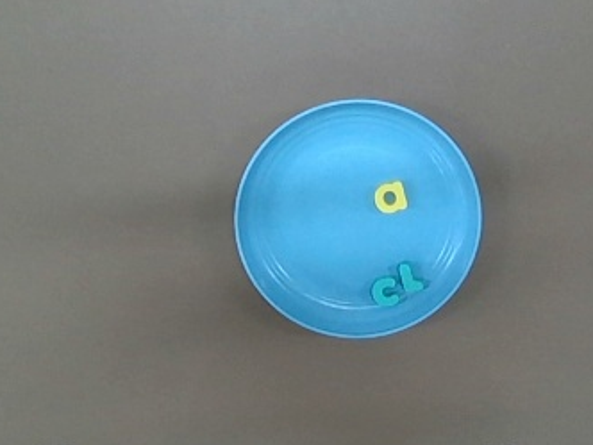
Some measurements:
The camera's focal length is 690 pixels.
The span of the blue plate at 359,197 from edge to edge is 0.20 m.
